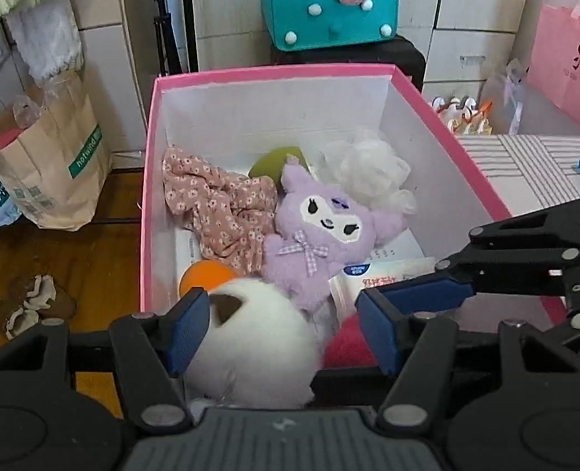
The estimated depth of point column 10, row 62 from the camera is 36 inches.
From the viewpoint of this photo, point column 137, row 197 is 49 inches away.
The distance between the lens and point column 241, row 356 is 8 inches.
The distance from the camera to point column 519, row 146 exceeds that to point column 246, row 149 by 3 inches.
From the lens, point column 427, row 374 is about 3 inches away.
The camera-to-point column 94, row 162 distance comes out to 38 inches.
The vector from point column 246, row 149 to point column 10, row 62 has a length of 41 inches.
